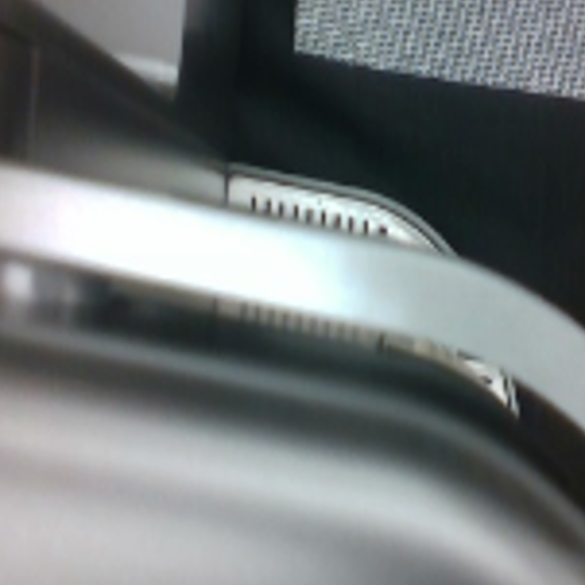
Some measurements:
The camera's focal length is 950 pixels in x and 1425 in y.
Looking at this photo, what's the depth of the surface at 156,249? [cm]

approximately 11.6 centimeters

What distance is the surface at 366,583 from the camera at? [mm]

approximately 96 millimeters

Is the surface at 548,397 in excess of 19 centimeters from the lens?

no

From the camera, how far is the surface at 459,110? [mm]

approximately 399 millimeters

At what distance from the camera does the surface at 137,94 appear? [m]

approximately 0.227 meters

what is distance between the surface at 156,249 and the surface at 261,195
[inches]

approximately 10.5 inches

